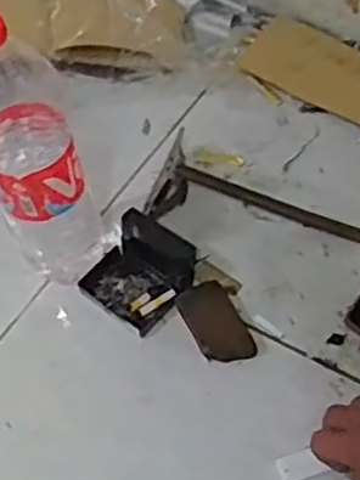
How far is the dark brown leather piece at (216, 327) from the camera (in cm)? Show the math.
Opposite edges: (193, 285), (236, 361)
Actual size ≈ 8.9 cm
Size in the image = √((236 - 193)² + (361 - 285)²) = 87 px
Focal length ≈ 770 px
Depth = focal length × actual size / size in the image = 770 × 8.9 / 87 = 78.8 cm
